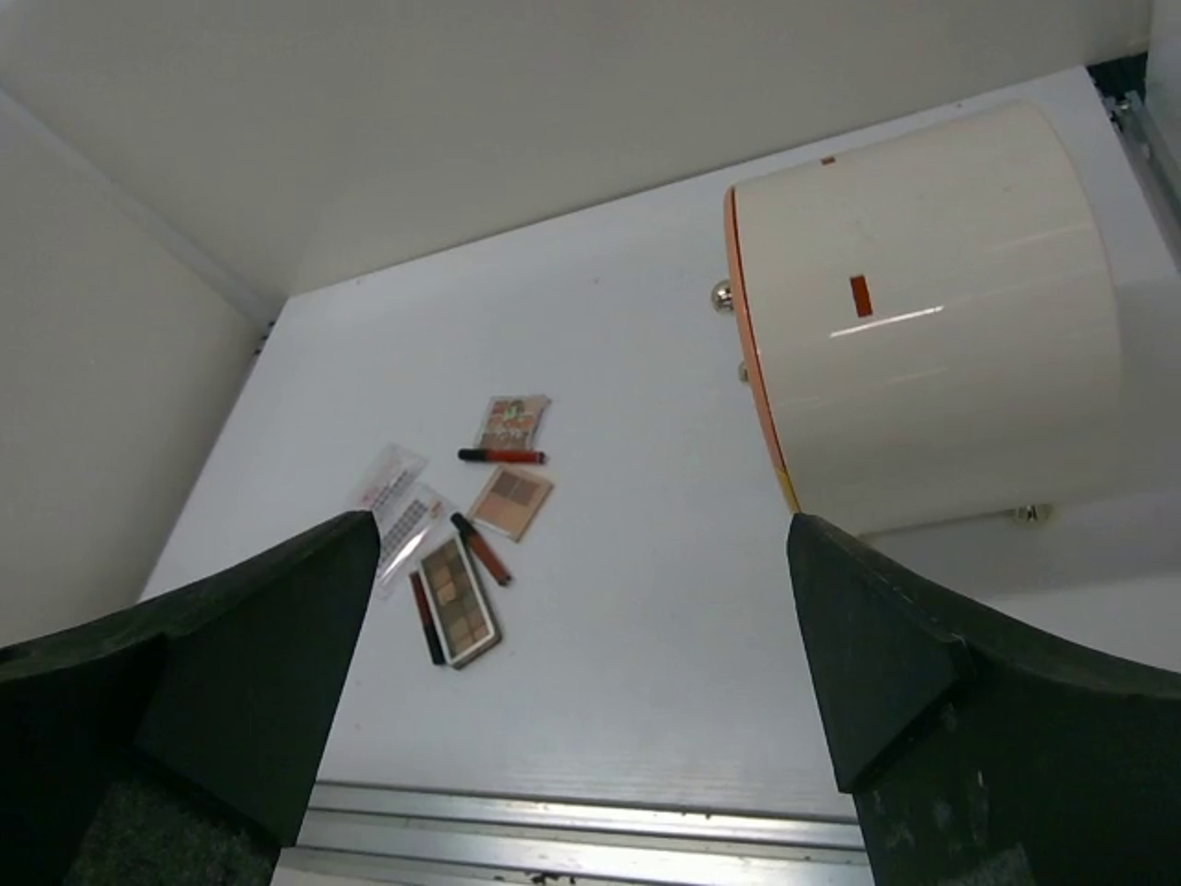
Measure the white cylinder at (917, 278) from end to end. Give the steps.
Physical span ≈ 22.3 cm
Edges: (884, 143), (976, 514)
Span in the image = √((976 - 884)² + (514 - 143)²) = 382 px
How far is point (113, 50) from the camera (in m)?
0.84
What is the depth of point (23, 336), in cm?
86.8
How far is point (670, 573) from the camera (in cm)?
59.8
